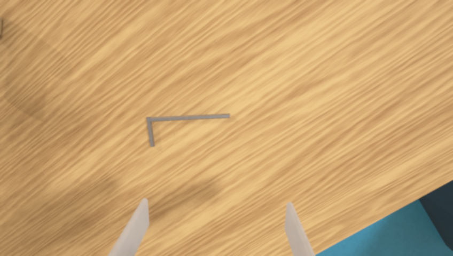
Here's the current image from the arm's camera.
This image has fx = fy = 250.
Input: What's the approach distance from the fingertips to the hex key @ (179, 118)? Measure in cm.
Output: About 7.3 cm along the axis.
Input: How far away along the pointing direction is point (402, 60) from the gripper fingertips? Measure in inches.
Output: 2.9 in from the fingertips.
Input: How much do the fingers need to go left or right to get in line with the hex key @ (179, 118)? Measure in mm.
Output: That's 36 mm to the left.
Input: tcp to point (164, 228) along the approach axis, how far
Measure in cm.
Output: Around 7.7 cm to go.
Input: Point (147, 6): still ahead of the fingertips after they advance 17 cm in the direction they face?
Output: no
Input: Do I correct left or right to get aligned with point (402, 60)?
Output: Right, no doubt.
